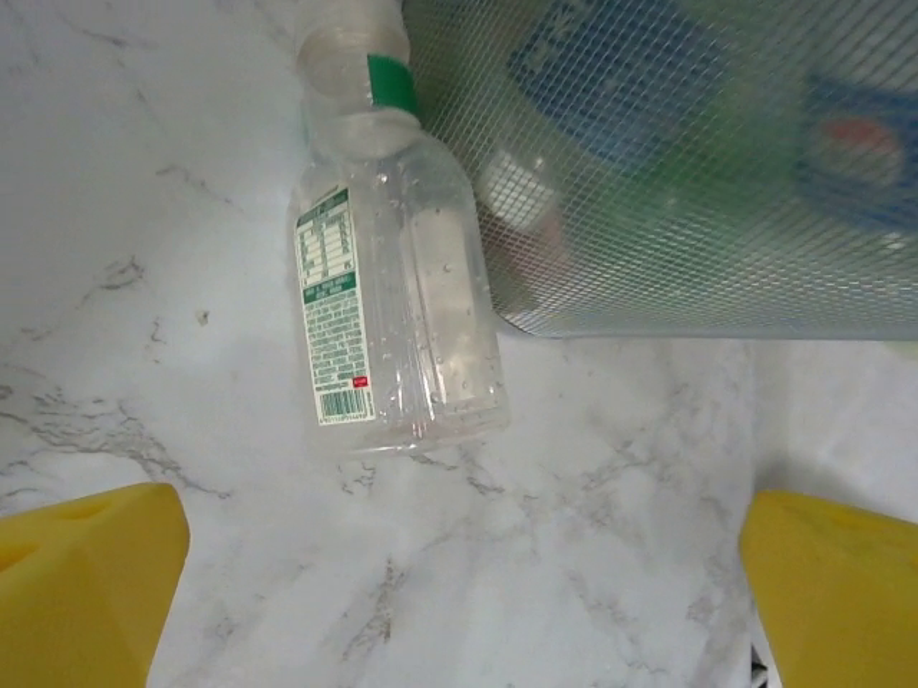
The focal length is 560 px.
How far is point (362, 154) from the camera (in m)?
0.181
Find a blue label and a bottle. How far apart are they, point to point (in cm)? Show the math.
Blue label: at (858, 156), depth ≈ 13.5 cm
Bottle: at (403, 354), depth ≈ 16.8 cm
Difference across the image ≈ 12.4 cm
Depth difference = 16.8 − 13.5 = 3.3 cm
Straight-line distance = √(difference across the image² + depth difference²) = √(12.4² + 3.3²) = 12.8 cm
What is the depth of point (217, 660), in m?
0.183
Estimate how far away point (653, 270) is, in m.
0.196
